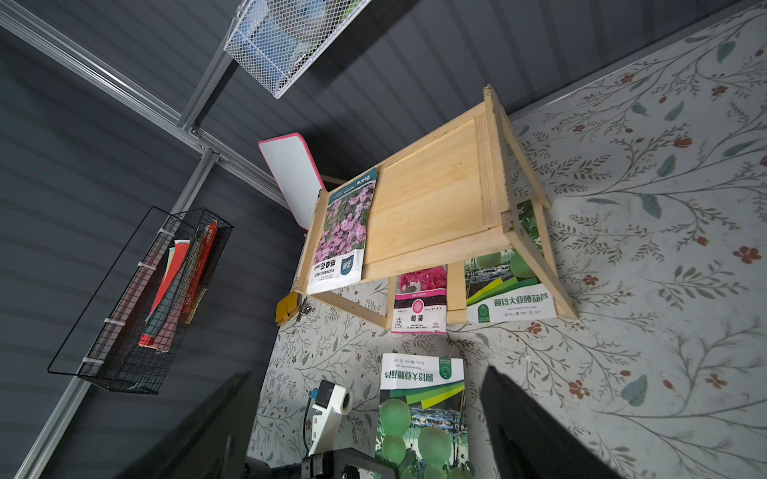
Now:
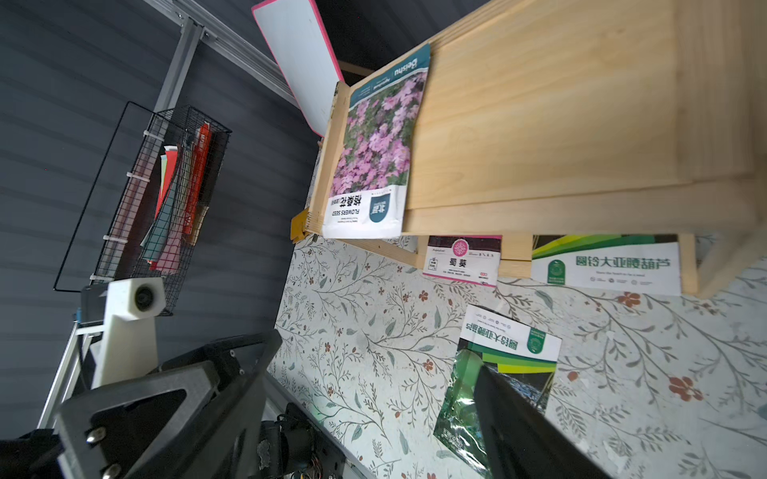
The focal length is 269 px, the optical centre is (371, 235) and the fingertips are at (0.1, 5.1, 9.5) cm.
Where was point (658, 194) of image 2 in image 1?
[478, 236]
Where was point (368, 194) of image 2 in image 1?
[339, 257]
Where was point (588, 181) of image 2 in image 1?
[452, 233]
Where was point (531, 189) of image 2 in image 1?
[428, 241]
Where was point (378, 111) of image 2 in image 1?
[346, 206]
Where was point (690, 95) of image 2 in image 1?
[484, 191]
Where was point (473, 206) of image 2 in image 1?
[401, 255]
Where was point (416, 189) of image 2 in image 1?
[370, 250]
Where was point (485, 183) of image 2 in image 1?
[406, 241]
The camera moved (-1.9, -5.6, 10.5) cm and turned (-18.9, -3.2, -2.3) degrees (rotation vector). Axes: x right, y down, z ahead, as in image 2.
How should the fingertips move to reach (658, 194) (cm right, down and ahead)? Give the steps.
Match in image 1: (478, 236)
Lens distortion: small
With the camera's turn undone = (478, 236) rotated by (18.9, 3.2, 2.3) degrees = (504, 148)
Shift in x = 504 - 658 = -154 px
Pixels from centre = 504 - 371 = 133 px
Depth = (focal length * move right - pixels from centre * move ahead) / shift = (269 * (-1.9) - 133 * 10.5) / (-154) = (-511.1 - 1396.5) / (-154) = -1907.6 / (-154) = 12.4 cm
Right of the camera ≈ 13.3 cm
Down from the camera ≈ -1.7 cm
Offset = (right, down, depth) - fingertips = (13.3, -1.7, 12.4) - (0.1, 5.1, 9.5) = (13.2, -6.8, 2.9) cm
Between the fingers? no
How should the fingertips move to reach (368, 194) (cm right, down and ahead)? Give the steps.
Match in image 1: (339, 257)
Lens distortion: small, but non-square pixels can throw off triangulation
Estimated depth ≈ 25.2 cm
Right of the camera ≈ -0.3 cm
Down from the camera ≈ -3.6 cm
Offset = (right, down, depth) - fingertips = (-0.3, -3.6, 25.2) - (0.1, 5.1, 9.5) = (-0.4, -8.7, 15.7) cm
Between the fingers? no
